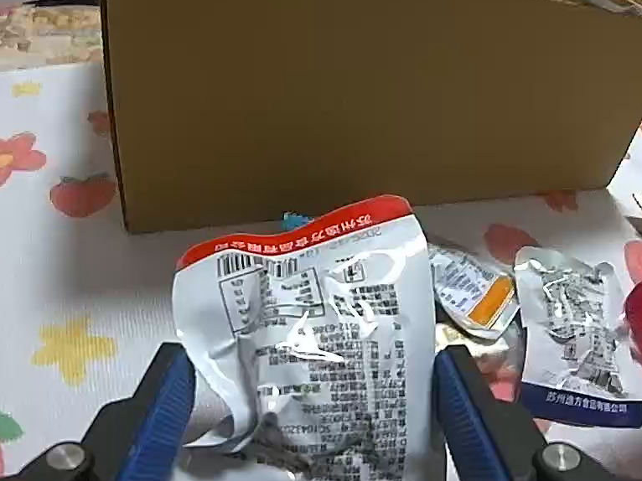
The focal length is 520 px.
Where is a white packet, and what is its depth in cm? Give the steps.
Location: (309, 327)
Opposite edges: (198, 373), (433, 356)
Size in pixels = √((433 - 198)² + (373 - 356)²) = 236 px
Actual size ≈ 5.4 cm
Distance from the camera = focal length × actual size / size in pixels = 520 × 5.4 / 236 = 11.9 cm
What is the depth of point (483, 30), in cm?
19.9
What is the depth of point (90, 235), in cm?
22.2
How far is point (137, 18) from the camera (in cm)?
15.8
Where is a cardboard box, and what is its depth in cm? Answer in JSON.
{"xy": [300, 54], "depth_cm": 18.6}
